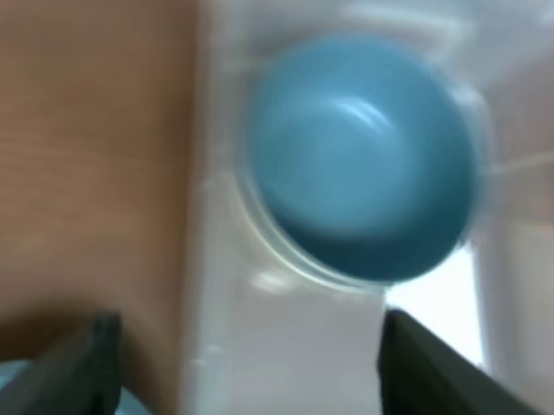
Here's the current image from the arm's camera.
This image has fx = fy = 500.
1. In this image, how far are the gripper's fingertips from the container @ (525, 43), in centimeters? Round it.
approx. 37 centimeters
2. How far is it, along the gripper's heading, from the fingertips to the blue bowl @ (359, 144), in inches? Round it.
approx. 11 inches
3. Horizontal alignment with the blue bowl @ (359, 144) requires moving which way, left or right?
right
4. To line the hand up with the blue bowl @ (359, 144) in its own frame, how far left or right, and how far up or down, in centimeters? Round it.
right by 9 centimeters and down by 8 centimeters
